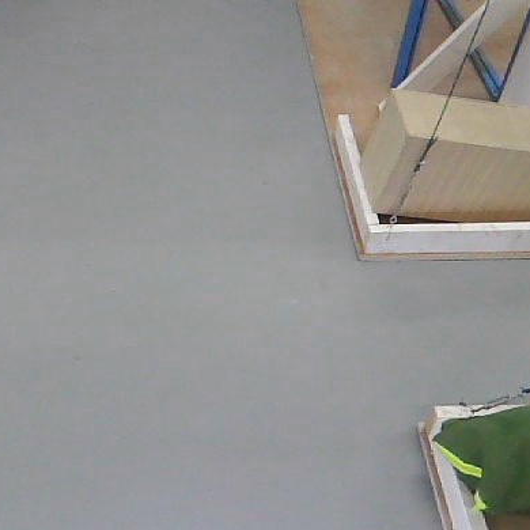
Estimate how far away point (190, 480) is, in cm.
138.7
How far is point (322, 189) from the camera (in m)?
1.99
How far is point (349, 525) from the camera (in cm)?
134.4
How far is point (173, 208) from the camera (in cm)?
194.5
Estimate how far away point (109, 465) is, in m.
1.42
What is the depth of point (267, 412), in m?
1.50
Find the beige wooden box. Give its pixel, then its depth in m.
(424, 154), 1.648 m
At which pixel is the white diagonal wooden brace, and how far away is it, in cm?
(484, 26), 199.5 cm
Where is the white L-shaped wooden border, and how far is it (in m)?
(514, 235), 1.772 m
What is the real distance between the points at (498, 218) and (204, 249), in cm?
78.9
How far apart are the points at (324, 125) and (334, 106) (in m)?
0.12
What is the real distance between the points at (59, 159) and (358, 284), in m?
1.00
